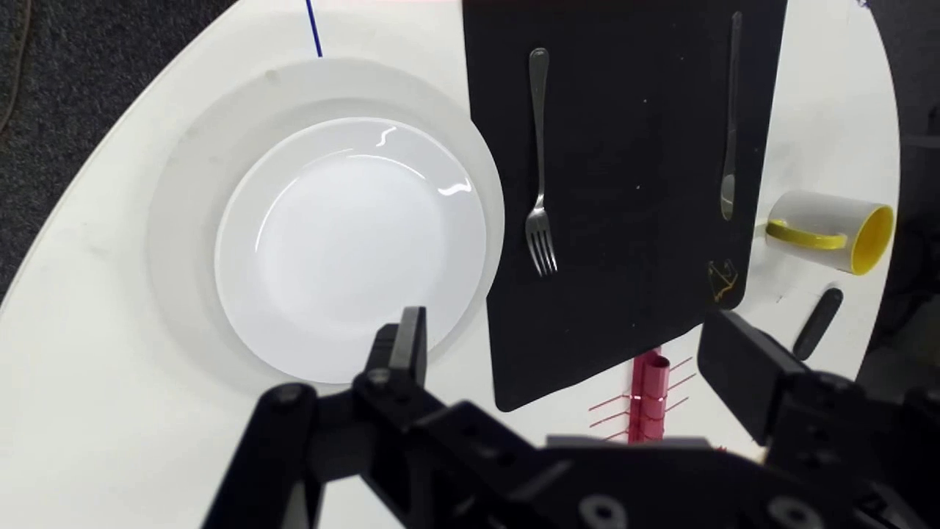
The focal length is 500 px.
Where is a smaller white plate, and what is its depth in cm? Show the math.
Position in the image: (350, 242)
Edges: (220, 301), (476, 190)
Size in the image = √((476 − 220)² + (301 − 190)²) = 279 px
True size ≈ 19.0 cm
Depth = focal length × true size / size in the image = 500 × 19.0 / 279 = 34.1 cm
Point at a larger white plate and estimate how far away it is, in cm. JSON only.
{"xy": [180, 221], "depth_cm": 29.2}
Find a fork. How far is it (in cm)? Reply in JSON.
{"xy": [540, 147], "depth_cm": 41.0}
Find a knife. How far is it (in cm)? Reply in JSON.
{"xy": [731, 124], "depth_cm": 52.0}
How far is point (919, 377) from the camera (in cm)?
263.1
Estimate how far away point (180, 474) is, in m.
0.358
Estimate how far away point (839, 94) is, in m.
0.602
